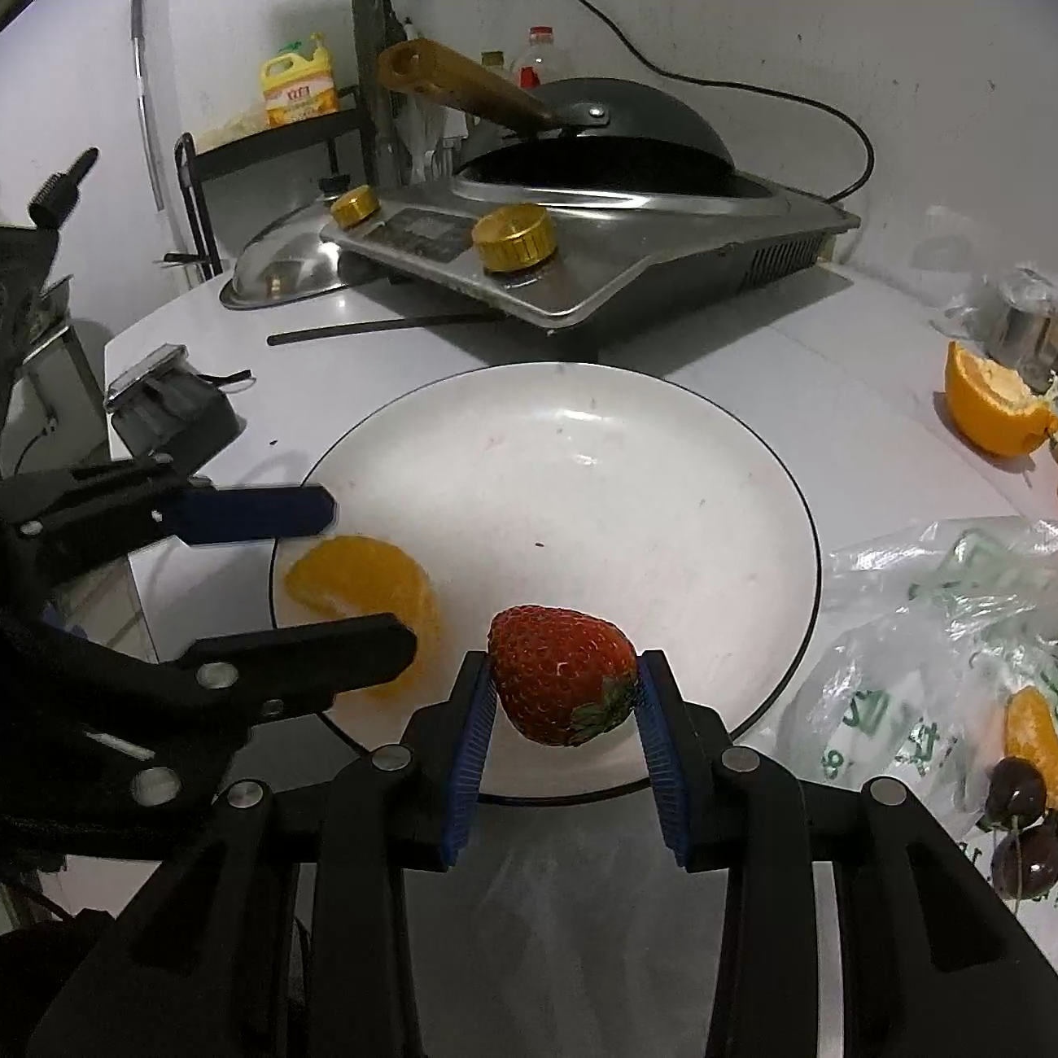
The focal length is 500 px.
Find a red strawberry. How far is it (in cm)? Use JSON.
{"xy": [563, 666], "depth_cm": 10.5}
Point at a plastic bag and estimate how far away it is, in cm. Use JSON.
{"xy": [952, 615], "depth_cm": 14.8}
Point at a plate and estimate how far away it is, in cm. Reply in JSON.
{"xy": [609, 494], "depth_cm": 20.1}
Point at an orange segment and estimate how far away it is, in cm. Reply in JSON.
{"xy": [347, 574], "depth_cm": 14.6}
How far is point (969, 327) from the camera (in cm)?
34.8
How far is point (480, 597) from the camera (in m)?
0.168
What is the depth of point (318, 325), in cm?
34.5
